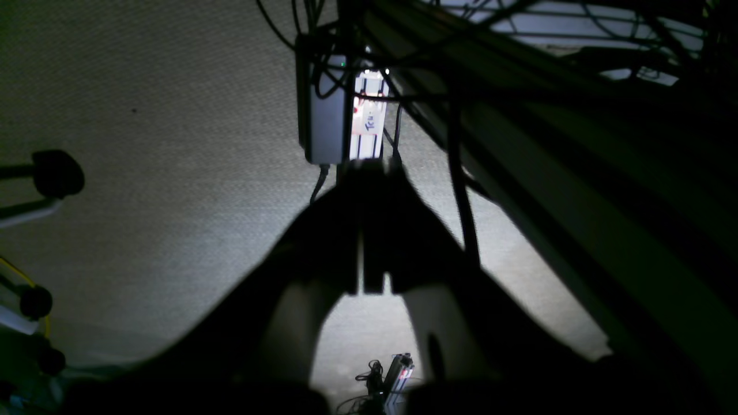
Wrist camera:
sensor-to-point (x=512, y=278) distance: 1.10 m.
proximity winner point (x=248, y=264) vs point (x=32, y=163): Point (x=32, y=163).
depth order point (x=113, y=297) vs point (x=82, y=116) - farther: Point (x=113, y=297).
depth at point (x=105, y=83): 0.50 m.
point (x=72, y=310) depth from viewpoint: 0.82 m.
